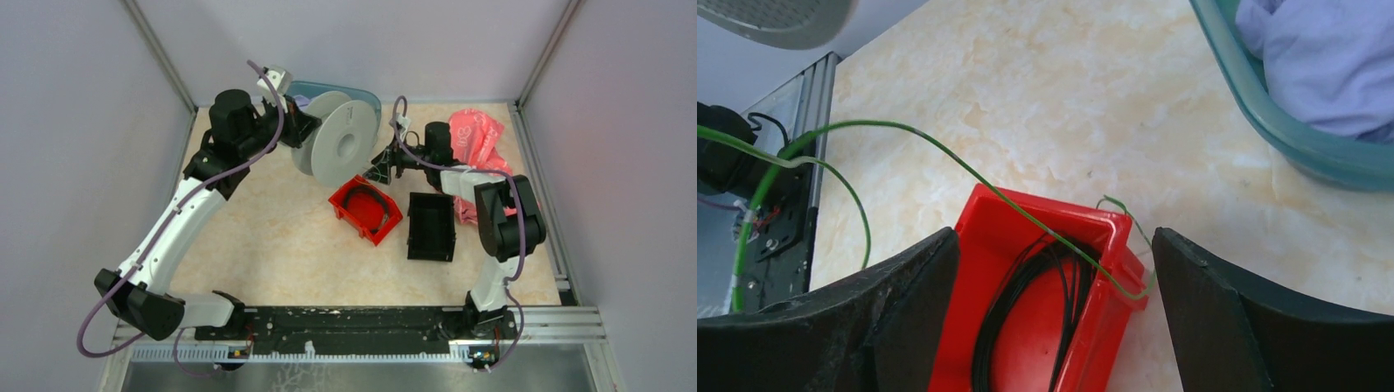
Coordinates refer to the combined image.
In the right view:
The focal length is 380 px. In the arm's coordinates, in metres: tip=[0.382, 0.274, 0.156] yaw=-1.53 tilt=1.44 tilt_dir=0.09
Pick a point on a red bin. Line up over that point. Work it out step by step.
Red bin: pixel (1095, 331)
Where the gripper would land: (1104, 282)
Error right in the picture ≈ -0.007 m
Error up in the picture ≈ -0.023 m
Picture right, in the arm's axes = (cos(yaw), sin(yaw)) = (cos(-1.53), sin(-1.53)) = (0.041, -0.999)
Picture up, in the arm's axes = (-sin(yaw), cos(yaw)) = (0.999, 0.041)
Move = error right × picture right + error up × picture up = -0.007 × (0.041, -0.999) + (-0.023) × (0.999, 0.041) = (-0.023, 0.006) m
Target = tip + move = (0.382, 0.274) + (-0.023, 0.006) = (0.359, 0.280) m
Length of the move = √((-0.023)² + 0.006²) = 0.024 m
Lined up already (within 0.02 m)? 0.024 ≥ 0.02, so no
